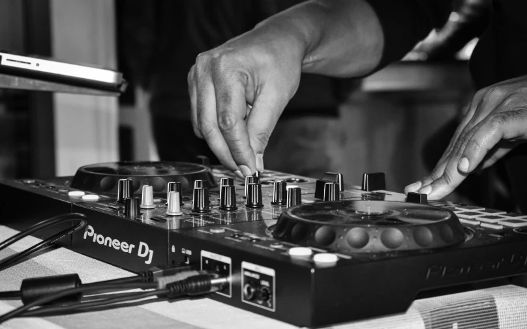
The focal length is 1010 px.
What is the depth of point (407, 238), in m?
0.766
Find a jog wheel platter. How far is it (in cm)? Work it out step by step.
Position in the image: (369, 227)
Endpoints: (276, 224), (463, 229)
Span in the image = √((463 − 276)² + (229 − 224)²) = 187 px
Real span ≈ 14.5 cm
Distance from the camera = focal length × real span ÷ span in the image = 1010 × 14.5 ÷ 187 = 78.3 cm
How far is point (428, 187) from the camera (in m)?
0.967
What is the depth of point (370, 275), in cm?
73.8
